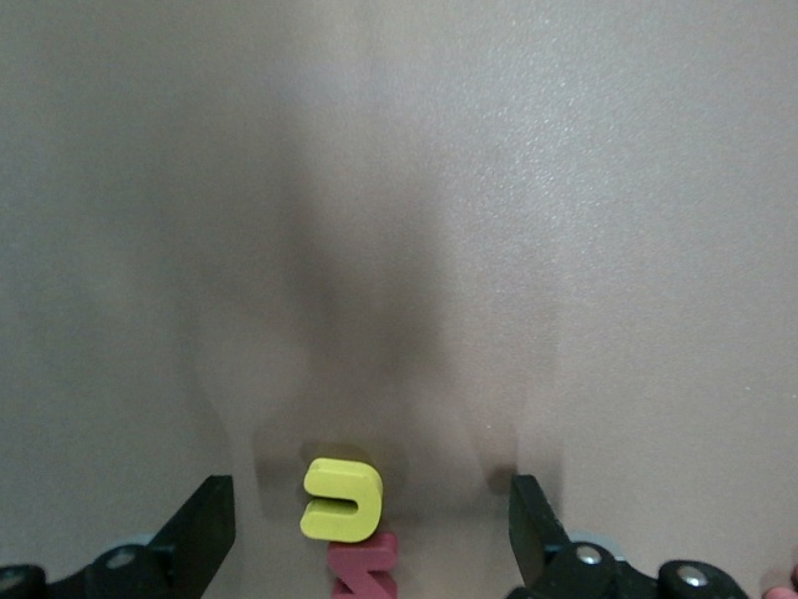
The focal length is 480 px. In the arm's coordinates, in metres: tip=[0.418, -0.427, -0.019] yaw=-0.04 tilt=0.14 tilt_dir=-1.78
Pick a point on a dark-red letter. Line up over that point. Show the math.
Dark-red letter: pixel (364, 568)
Going straight down, the gripper lands at: (372, 487)
Gap right in the image ≈ -0.001 m
Gap up in the image ≈ -0.017 m
Image right, in the arm's axes = (cos(yaw), sin(yaw)) = (cos(-0.04), sin(-0.04)) = (0.999, -0.040)
Image up, in the arm's axes = (-sin(yaw), cos(yaw)) = (0.040, 0.999)
Move = gap right · image right + gap up · image up = -0.001 · (0.999, -0.040) + (-0.017) · (0.040, 0.999) = (-0.002, -0.017) m
Target = tip + move = (0.418, -0.427) + (-0.002, -0.017) = (0.416, -0.444) m
Distance to move = √((-0.002)² + (-0.017)²) = 0.017 m
Lined up before moving (within 0.02 m)? 0.017 < 0.02, so yes
